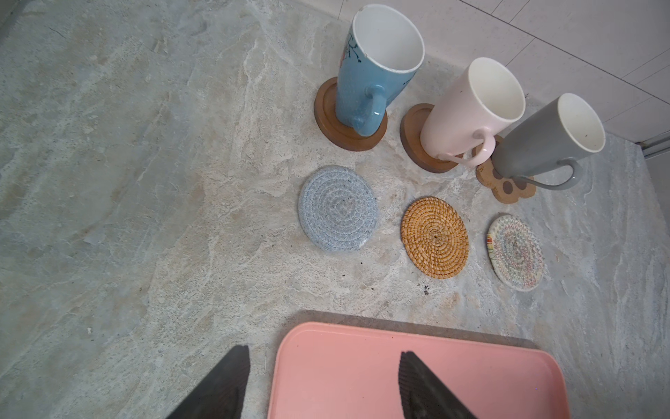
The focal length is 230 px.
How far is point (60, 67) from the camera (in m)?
0.260
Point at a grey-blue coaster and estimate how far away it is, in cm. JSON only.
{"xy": [338, 213], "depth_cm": 29.5}
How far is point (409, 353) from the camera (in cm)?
9.0
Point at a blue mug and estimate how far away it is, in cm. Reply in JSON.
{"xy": [385, 51], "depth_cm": 27.9}
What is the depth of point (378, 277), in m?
0.294
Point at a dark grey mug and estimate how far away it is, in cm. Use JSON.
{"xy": [561, 134], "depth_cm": 29.3}
